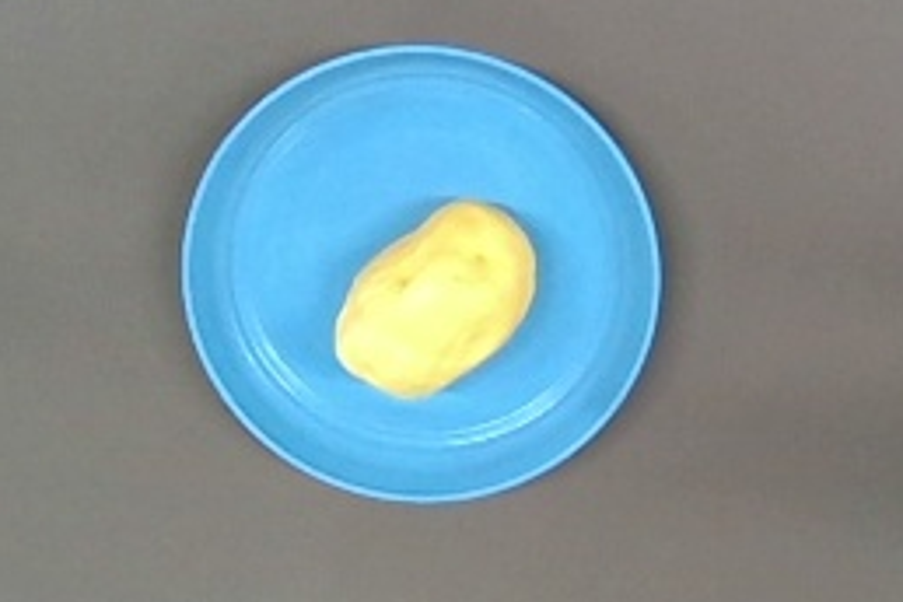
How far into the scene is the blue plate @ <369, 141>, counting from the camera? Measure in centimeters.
~57.1 cm

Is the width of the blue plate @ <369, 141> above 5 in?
yes

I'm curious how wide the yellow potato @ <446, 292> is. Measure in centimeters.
~6.1 cm

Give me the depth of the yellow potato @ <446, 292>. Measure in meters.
~0.544 m

